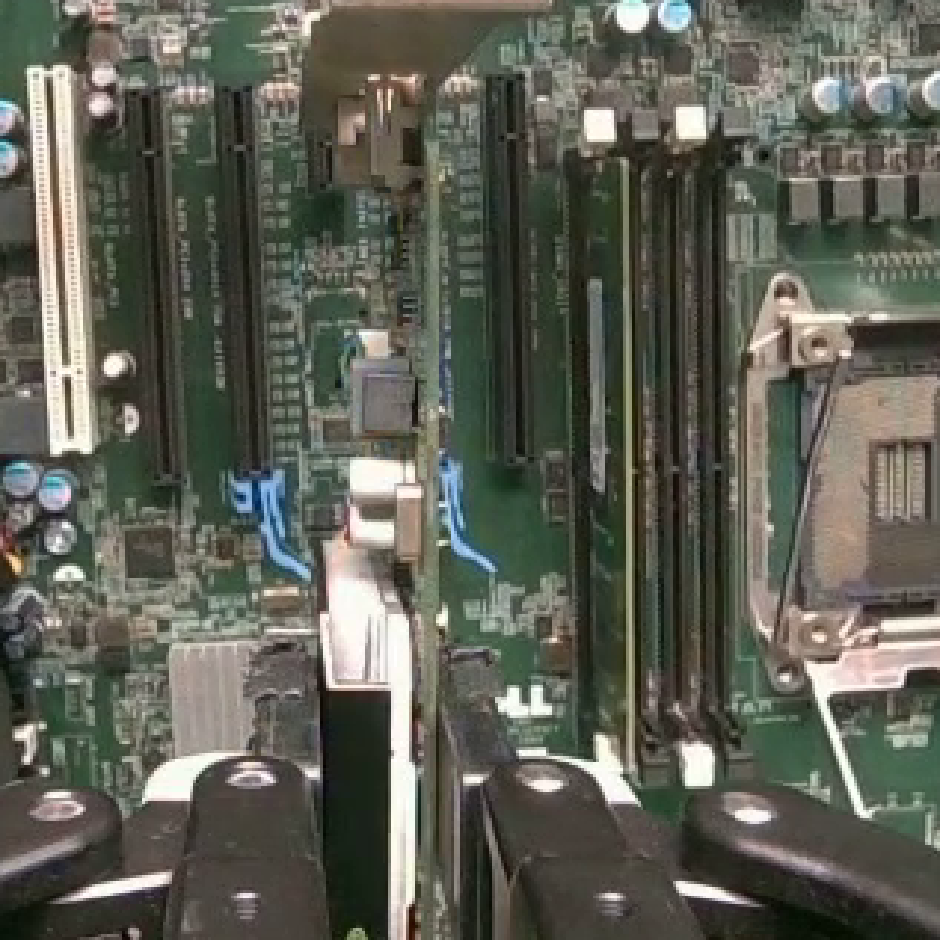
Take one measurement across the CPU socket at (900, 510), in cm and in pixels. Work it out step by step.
True size ≈ 8.2 cm
Edge pixels: (893, 311), (905, 649)
Apparent size = √((905 − 893)² + (649 − 311)²) = 338 px
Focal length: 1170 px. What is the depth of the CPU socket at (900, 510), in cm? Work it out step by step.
Distance = focal length × true size ÷ apparent size = 1170 × 8.2 ÷ 338 = 28.4 cm
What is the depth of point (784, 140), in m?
0.275
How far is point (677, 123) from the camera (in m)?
0.256
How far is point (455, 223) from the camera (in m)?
0.273
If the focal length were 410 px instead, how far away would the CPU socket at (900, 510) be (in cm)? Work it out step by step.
Distance = focal length × true size ÷ apparent size = 410 × 8.2 ÷ 338 = 9.9 cm
